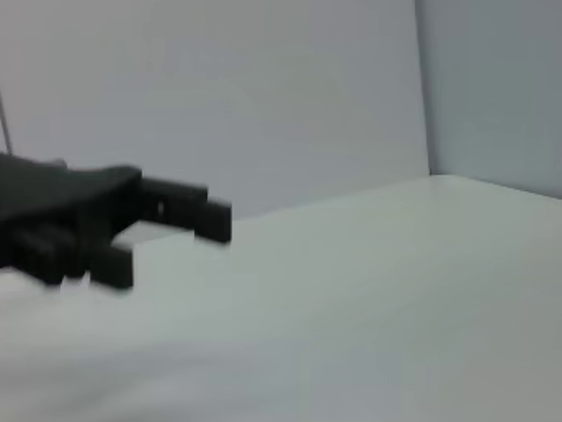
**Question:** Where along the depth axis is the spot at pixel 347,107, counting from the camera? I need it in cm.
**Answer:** 93.6 centimeters

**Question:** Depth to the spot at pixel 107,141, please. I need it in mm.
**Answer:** 857 millimeters

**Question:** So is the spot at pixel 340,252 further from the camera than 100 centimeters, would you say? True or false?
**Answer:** False

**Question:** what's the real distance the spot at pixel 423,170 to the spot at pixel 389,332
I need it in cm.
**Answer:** 41.3 centimeters

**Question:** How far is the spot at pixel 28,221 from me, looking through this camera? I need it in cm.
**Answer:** 44.3 centimeters

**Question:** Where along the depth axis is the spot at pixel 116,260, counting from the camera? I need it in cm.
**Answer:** 44.7 centimeters

